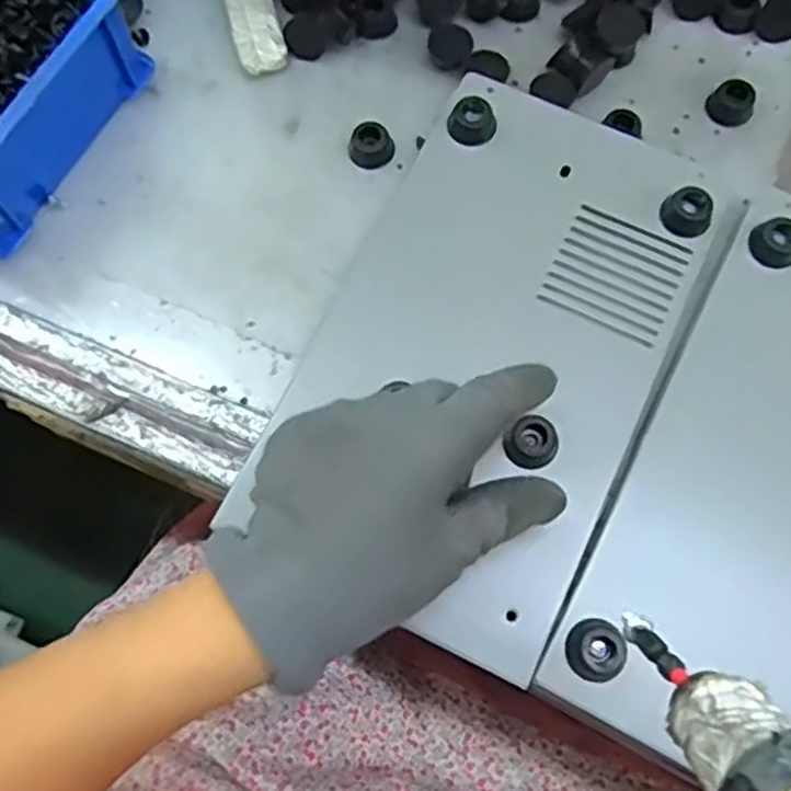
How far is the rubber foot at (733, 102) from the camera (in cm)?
41.8
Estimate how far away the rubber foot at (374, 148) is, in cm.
41.5
